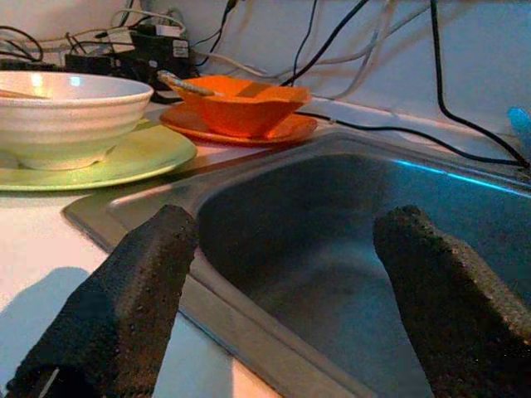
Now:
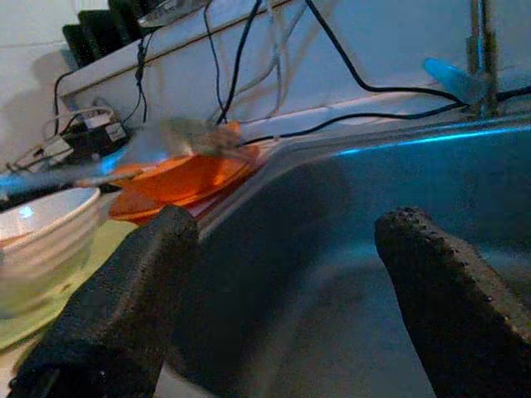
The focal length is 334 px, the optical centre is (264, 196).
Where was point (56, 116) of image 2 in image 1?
[129, 9]
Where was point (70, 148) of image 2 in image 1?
[131, 45]
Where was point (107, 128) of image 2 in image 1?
[174, 41]
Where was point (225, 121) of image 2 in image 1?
[291, 85]
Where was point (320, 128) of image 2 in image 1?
[377, 130]
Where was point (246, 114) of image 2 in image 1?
[312, 87]
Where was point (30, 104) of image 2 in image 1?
out of view
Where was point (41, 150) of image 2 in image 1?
[105, 34]
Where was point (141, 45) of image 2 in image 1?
out of view
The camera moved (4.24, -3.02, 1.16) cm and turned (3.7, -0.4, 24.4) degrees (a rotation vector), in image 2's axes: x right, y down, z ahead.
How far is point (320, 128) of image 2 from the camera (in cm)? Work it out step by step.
In image 1: (377, 130)
Lens distortion: small
Corrected for the turn = (377, 130) rotated by (-3.7, 0.4, -24.4) degrees = (345, 111)
Disparity in x = 345 - 320 = 25 px
Pixels from centre = 345 - 264 = 81 px
Depth = (focal length · move right - pixels from centre · move ahead) / disparity = (334 · 4.24 - 81 · 1.16) / 25 = (1416.16 - 93.96) / 25 = 1322.2 / 25 = 52.9 cm
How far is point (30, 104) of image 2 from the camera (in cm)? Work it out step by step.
In image 1: out of view, so can't triangulate
Depth by eye ≈ 78.9 cm
